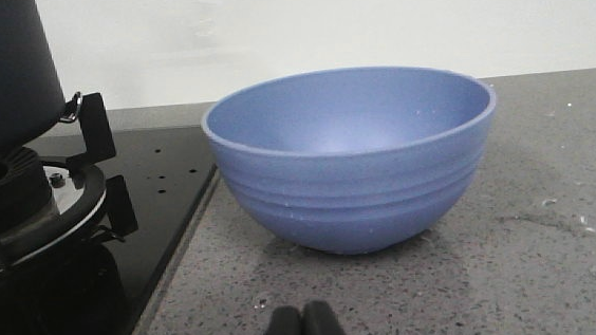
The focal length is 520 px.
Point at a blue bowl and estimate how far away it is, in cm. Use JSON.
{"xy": [347, 160], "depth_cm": 20.3}
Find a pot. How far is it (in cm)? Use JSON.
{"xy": [13, 96], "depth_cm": 27.8}
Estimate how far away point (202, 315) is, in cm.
24.2
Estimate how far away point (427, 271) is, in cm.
25.5
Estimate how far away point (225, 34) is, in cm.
55.2
